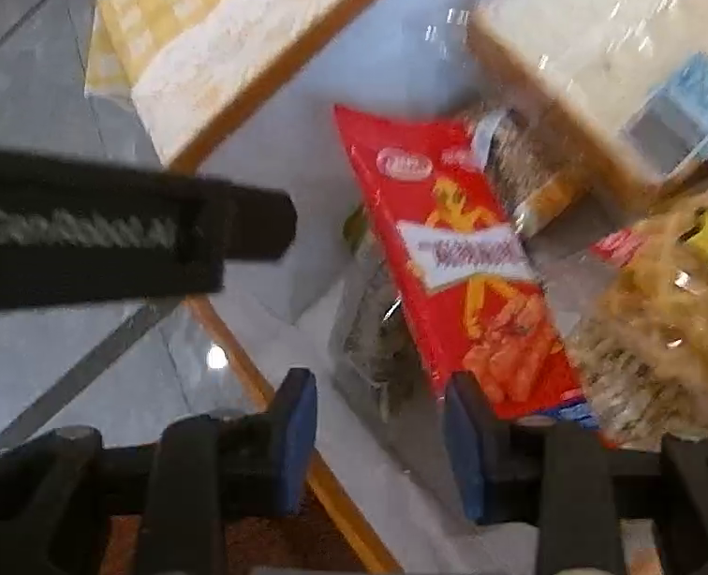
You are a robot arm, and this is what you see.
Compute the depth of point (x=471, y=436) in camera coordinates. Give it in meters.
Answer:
It's roughly 0.102 meters from the lens.
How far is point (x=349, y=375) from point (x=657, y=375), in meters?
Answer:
0.129 meters
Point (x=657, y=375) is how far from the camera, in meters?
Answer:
Roughly 0.208 meters.
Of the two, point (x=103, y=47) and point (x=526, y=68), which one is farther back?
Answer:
Point (x=103, y=47).
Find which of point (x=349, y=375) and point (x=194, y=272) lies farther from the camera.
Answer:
Point (x=349, y=375) is more distant.
